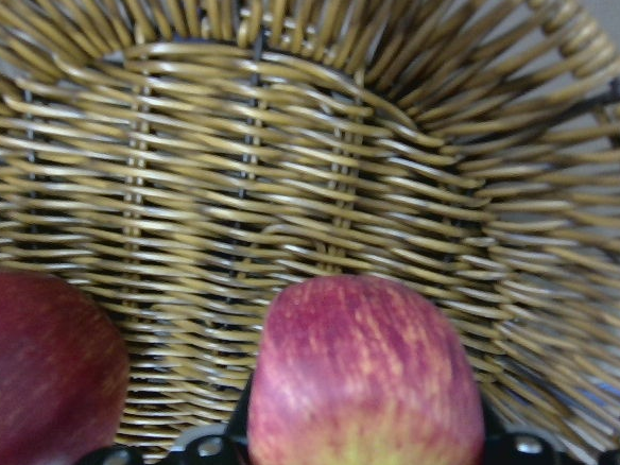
the camera and the surface at column 465, row 281 less than 7 cm apart? Reply YES or NO.
NO
Tell me: the surface at column 485, row 351 or the surface at column 452, row 141, which is nearer the camera?
the surface at column 452, row 141
What depth would a depth sensor at the camera report for the apple seen at column 364, row 376?
around 10.7 cm
Let me know the depth of the surface at column 363, row 247.
around 15.5 cm
